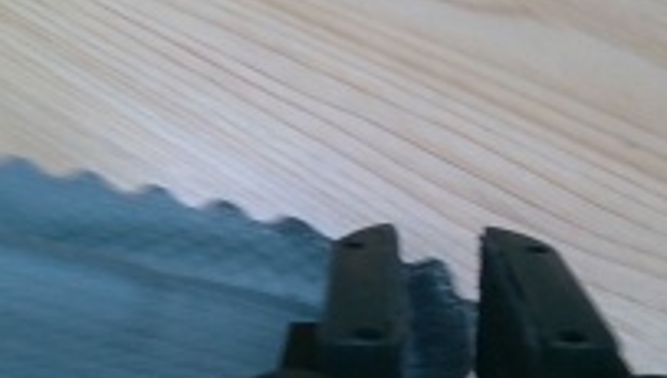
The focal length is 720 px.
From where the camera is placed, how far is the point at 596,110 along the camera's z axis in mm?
158

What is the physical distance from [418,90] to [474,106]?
0.042ft

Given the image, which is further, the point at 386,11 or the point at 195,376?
the point at 386,11

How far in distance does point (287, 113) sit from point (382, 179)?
2.5cm

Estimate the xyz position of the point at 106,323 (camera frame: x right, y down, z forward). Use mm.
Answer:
(-34, 20, 107)

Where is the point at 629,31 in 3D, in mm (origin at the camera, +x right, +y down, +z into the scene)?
(71, -38, 172)

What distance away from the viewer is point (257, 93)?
0.157m

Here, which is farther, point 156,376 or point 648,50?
point 648,50

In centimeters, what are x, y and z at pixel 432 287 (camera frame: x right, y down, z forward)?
(1.6, 1.6, 11.1)

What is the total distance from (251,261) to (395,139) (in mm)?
47

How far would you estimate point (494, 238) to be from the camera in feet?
0.324

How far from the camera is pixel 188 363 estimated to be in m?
0.104

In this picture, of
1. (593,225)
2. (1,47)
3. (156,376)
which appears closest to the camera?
(156,376)

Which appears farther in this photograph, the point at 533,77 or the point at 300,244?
the point at 533,77

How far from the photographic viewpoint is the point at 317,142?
150 mm

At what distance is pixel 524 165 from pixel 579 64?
1.34 inches

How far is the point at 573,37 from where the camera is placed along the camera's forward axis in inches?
6.70

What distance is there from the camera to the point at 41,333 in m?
0.106

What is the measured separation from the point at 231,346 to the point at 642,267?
0.082 meters

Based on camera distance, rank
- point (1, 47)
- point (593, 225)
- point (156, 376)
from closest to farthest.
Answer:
point (156, 376), point (593, 225), point (1, 47)

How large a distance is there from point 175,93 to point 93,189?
3.6 cm

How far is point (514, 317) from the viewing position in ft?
0.268

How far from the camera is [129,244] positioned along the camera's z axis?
0.122 m
